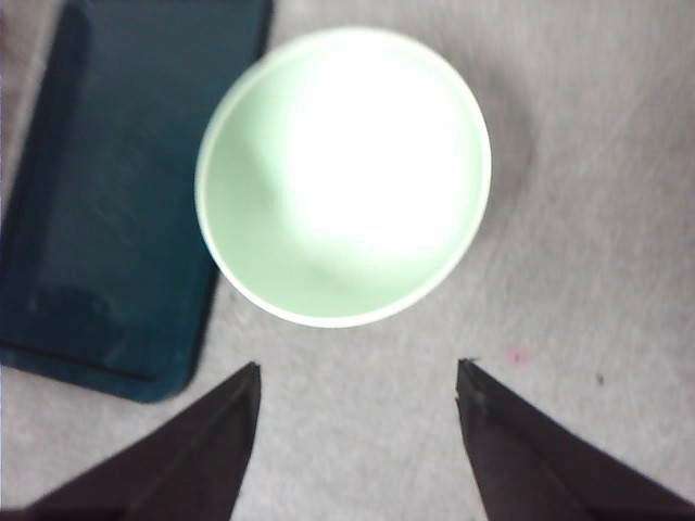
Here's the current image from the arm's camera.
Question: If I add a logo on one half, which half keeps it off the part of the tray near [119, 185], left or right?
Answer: Right.

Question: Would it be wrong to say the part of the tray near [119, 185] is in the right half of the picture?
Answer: Yes.

